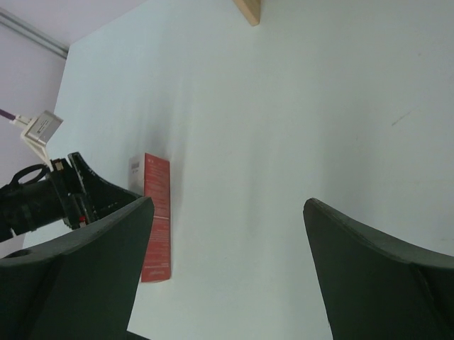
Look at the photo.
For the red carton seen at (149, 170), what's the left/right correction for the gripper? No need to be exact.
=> 5 inches left, approximately.
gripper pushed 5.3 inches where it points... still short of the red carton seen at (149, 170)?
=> Yes.
